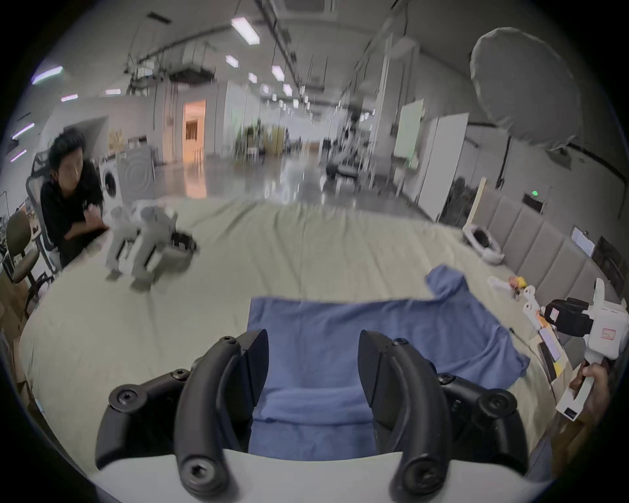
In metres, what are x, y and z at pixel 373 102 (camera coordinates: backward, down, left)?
(-4.987, -5.322, -2.103)

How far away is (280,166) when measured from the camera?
4.84 m

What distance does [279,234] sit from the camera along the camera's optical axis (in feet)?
1.99

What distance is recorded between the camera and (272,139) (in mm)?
5718

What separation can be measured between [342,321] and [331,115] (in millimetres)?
7041

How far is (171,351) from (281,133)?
275.90 inches

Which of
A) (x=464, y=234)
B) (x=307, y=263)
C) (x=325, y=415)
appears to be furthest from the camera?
(x=464, y=234)

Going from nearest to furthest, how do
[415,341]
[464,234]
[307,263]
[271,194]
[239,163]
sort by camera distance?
[415,341] < [307,263] < [464,234] < [271,194] < [239,163]

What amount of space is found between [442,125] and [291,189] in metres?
2.89

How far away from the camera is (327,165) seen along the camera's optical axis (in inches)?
147.61

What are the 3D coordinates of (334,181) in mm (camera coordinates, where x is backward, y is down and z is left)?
(-3761, -1522, -424)

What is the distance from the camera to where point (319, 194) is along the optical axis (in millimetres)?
2939

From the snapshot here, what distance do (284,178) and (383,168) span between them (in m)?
2.76

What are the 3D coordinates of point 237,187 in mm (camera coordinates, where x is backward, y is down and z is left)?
(-2988, -1162, 1364)

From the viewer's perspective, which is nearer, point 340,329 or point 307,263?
point 340,329

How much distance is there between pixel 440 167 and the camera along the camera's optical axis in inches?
91.66

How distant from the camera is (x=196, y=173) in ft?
12.54

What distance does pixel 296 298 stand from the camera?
38.7 centimetres

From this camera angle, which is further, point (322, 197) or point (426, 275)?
point (322, 197)

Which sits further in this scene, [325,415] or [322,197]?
[322,197]

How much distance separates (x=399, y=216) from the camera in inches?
100.64

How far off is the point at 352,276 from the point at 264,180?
349.5 cm

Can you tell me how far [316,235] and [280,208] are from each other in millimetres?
267
